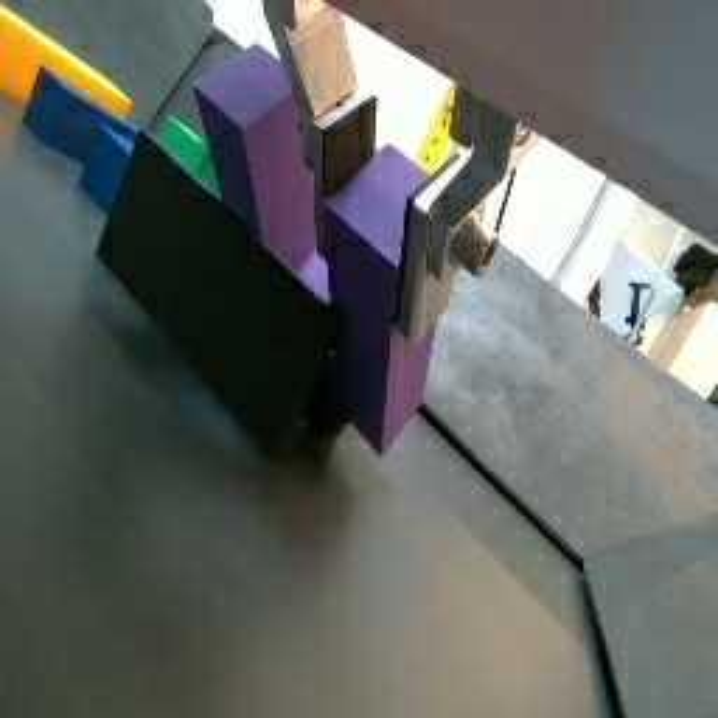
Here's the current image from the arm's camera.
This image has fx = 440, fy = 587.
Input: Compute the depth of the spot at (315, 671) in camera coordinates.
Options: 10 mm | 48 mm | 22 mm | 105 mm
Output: 105 mm
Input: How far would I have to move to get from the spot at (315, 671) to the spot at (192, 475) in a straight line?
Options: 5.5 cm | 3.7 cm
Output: 5.5 cm
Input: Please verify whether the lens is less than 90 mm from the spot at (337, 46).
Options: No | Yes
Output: No
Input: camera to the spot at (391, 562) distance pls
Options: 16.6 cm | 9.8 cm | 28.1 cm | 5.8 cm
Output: 16.6 cm
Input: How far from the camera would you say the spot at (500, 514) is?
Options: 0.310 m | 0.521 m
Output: 0.310 m
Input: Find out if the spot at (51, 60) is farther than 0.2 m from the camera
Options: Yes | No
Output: Yes
